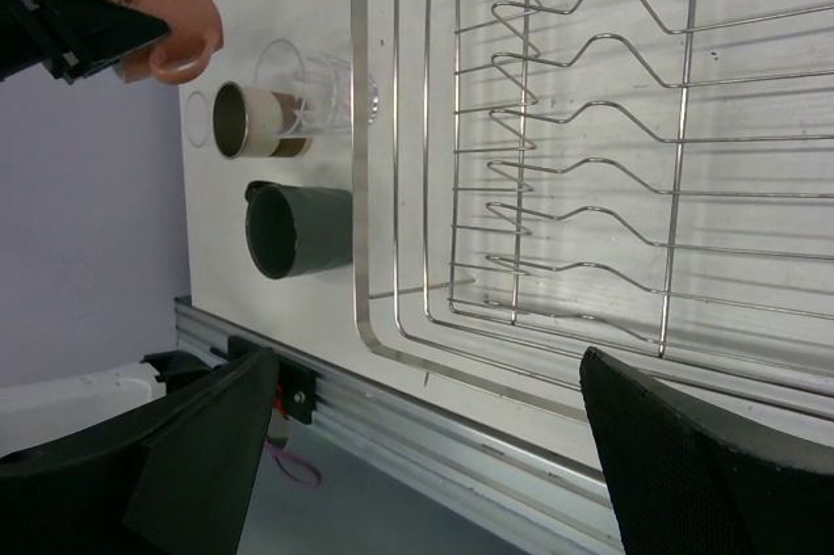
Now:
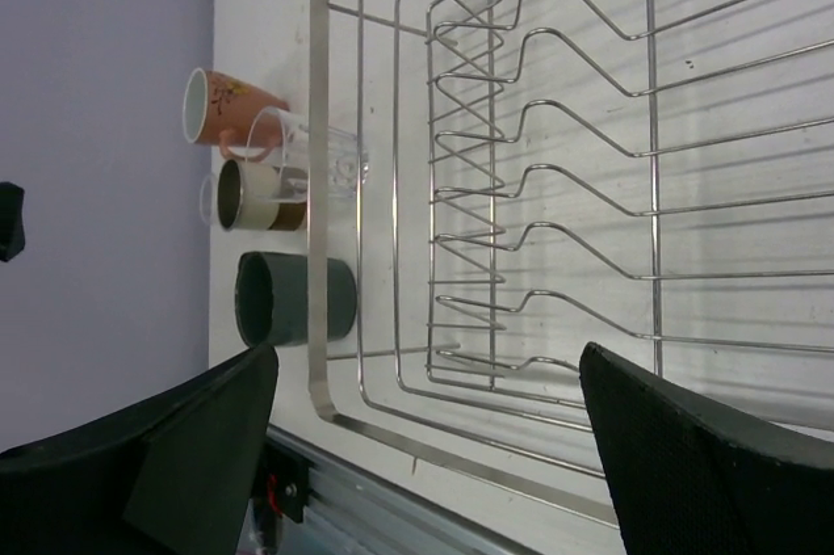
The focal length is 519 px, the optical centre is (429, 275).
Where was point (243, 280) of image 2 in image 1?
[255, 211]
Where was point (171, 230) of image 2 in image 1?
[140, 141]
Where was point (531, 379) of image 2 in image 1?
[542, 313]
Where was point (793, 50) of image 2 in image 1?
[806, 61]
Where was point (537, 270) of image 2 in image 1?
[555, 222]
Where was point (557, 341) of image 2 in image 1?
[569, 283]
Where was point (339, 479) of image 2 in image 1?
[347, 388]
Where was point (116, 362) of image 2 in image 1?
[96, 278]
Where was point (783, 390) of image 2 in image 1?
[755, 334]
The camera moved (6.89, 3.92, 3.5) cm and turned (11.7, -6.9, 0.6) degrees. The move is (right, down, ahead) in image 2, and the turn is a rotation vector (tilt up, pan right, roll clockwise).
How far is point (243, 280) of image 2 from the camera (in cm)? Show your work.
Same point in image 1: (255, 211)
Lens distortion: small
With the camera's turn undone = (255, 211) rotated by (-11.7, 6.9, -0.6) degrees = (323, 319)
Shift in x = 323 - 243 = 80 px
Pixels from centre = 323 - 429 = -106 px
Depth = (focal length * move right - pixels from centre * move ahead) / shift = (519 * 6.89 - (-106) * 3.5) / 80 = (3575.91 - (-371)) / 80 = 3946.91 / 80 = 49.3 cm
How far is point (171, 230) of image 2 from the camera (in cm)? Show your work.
Same point in image 1: (140, 141)
Lens distortion: small
With the camera's turn undone = (140, 141) rotated by (-11.7, 6.9, -0.6) degrees = (223, 257)
Shift in x = 223 - 171 = 52 px
Pixels from centre = 223 - 429 = -206 px
Depth = (focal length * move right - pixels from centre * move ahead) / shift = (519 * 6.89 - (-206) * 3.5) / 52 = (3575.91 - (-721)) / 52 = 4296.91 / 52 = 82.6 cm
